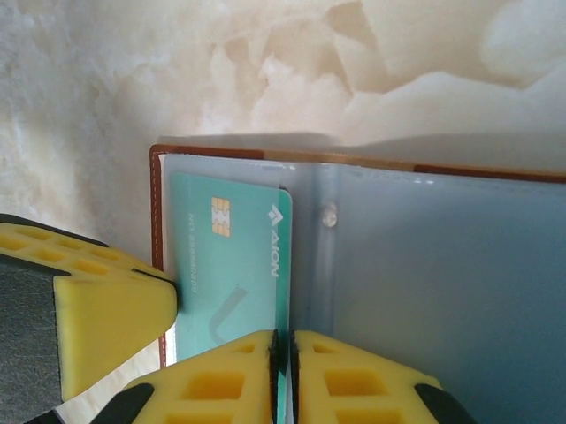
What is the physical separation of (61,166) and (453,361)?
0.715 ft

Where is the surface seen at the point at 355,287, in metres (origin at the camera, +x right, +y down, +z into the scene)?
(0.018, 0.018, 0.087)

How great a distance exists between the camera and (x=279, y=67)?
0.094 m

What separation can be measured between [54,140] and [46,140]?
13 millimetres

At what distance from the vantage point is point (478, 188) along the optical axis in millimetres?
66

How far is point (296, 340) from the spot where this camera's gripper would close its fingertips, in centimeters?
1.2

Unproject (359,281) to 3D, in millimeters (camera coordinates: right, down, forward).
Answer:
(19, 16, 86)

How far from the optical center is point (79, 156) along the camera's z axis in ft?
0.602

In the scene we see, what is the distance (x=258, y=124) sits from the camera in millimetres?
102

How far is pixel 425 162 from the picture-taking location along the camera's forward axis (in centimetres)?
7.4

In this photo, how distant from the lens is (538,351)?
2.50 inches

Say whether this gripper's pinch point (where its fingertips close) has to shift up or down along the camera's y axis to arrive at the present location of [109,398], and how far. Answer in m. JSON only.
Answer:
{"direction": "down", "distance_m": 0.079}

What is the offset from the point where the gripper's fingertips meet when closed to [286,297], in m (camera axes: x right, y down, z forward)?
(0.000, -0.013, 0.004)

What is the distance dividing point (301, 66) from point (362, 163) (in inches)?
1.20

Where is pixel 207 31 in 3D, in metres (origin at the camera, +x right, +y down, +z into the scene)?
(-0.024, -0.058, 0.109)

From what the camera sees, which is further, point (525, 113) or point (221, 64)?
point (221, 64)

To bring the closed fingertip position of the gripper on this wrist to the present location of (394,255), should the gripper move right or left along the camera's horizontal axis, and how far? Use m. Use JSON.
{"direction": "right", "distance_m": 0.025}

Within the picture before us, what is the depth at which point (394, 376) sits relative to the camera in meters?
0.066

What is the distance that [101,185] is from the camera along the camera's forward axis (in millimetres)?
173

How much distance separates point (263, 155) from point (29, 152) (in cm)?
21.2

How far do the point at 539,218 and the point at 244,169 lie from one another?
73 millimetres

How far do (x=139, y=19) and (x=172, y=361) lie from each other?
14.1 cm

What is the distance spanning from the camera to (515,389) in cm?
6.7

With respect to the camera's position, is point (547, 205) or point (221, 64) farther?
point (221, 64)
